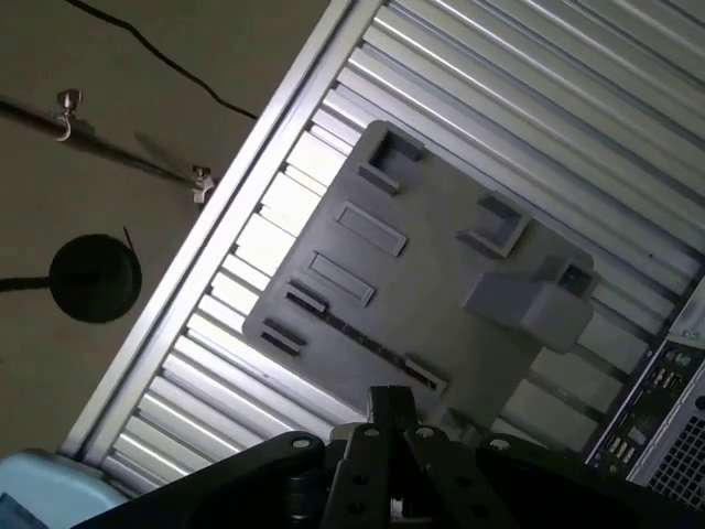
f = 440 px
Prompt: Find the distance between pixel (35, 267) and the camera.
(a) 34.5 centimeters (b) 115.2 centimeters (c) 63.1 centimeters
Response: b

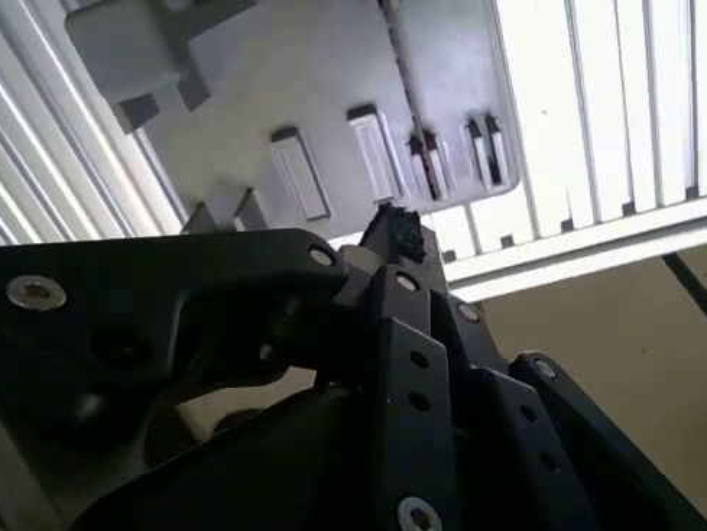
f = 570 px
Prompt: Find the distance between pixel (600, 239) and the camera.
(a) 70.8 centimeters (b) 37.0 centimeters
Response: b

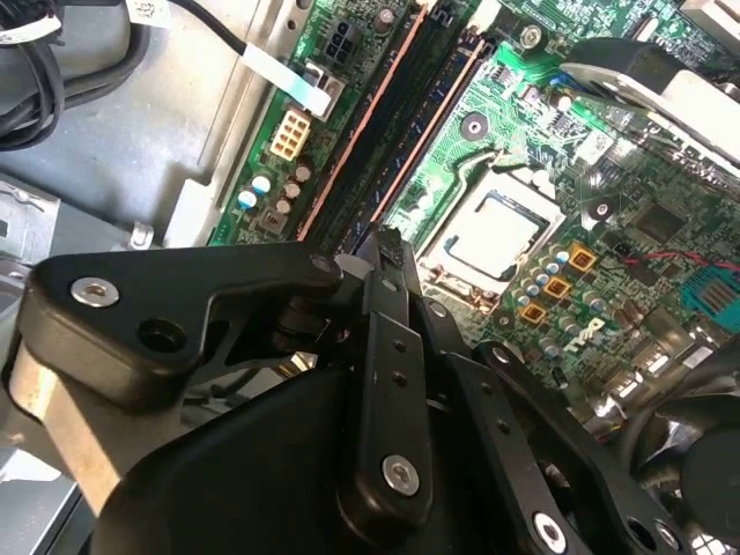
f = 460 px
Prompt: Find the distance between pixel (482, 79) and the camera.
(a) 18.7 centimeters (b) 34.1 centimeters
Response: a

